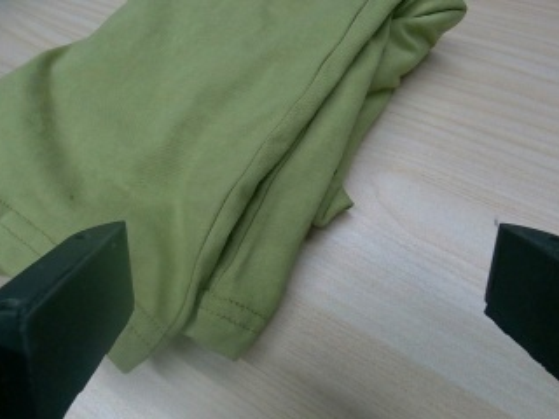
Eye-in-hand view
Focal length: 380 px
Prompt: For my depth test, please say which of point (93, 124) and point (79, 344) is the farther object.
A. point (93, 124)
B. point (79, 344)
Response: A

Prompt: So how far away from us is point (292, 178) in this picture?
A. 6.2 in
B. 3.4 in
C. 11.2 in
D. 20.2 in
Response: A

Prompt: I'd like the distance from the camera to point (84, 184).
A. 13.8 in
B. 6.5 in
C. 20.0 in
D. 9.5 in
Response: B

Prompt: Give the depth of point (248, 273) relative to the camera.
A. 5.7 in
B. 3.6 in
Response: A

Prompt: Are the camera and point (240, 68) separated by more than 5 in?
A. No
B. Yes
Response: B

